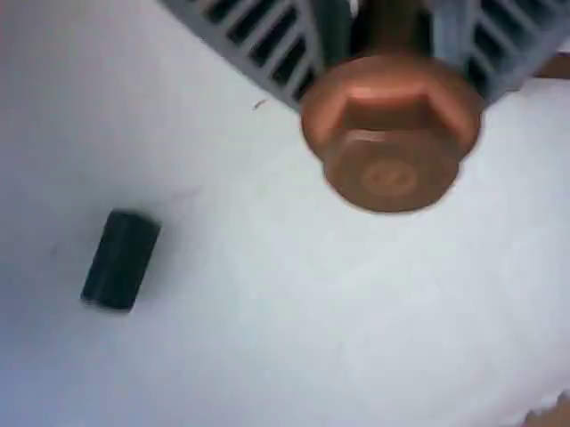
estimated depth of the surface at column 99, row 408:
32 centimetres.
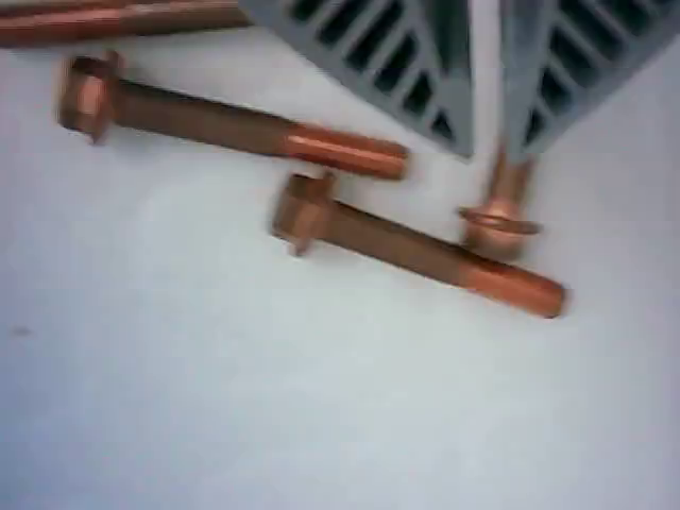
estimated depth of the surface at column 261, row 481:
23 centimetres.
